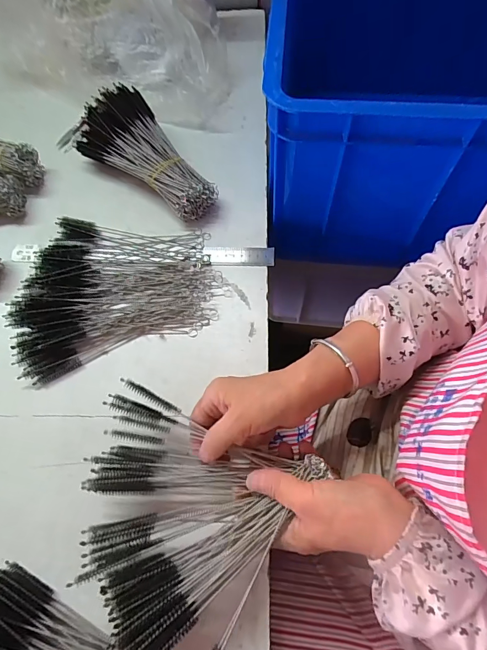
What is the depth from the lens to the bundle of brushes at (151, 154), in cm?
49.3
